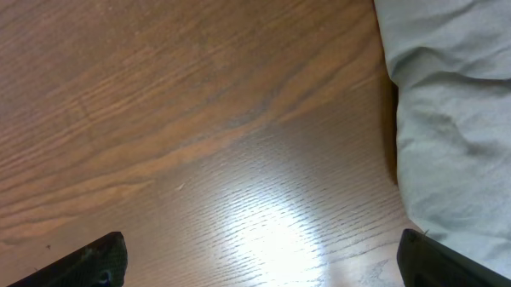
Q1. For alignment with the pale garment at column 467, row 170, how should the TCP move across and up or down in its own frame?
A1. 170 millimetres to the right; 37 millimetres down

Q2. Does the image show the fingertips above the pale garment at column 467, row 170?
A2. no

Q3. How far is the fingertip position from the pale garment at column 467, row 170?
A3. 217 millimetres

